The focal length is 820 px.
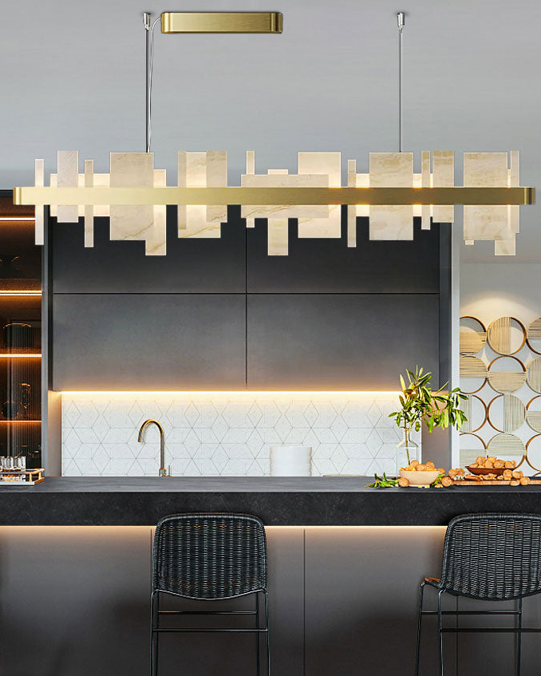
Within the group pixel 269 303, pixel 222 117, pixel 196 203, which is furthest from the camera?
pixel 269 303

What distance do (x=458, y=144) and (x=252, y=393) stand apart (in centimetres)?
215

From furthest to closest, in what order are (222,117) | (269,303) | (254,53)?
(269,303) → (222,117) → (254,53)

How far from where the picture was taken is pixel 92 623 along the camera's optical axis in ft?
10.9

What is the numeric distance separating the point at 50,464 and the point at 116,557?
6.34ft

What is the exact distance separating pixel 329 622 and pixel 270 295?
2333 mm

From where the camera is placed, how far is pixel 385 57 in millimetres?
3097

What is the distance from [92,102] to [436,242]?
2.50m

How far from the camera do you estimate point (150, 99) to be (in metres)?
3.33

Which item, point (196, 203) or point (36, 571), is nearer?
point (196, 203)

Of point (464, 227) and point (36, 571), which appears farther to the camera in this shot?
point (36, 571)

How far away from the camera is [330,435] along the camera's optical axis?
5.44 meters

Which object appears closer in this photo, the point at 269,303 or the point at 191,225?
the point at 191,225

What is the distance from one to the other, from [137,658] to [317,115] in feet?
8.11

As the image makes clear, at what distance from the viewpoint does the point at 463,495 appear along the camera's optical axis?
3212mm

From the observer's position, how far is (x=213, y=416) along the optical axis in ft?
17.8

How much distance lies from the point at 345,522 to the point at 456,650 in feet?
2.40

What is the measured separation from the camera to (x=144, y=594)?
3.32m

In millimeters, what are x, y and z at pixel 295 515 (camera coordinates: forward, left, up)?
(3189, -97, -689)

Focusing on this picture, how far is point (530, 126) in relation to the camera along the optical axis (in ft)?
12.8

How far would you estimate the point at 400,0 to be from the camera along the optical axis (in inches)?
104

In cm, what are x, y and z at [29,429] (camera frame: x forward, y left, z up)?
(499, 147, -56)

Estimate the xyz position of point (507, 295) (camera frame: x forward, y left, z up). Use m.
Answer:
(7.70, -2.22, 0.40)
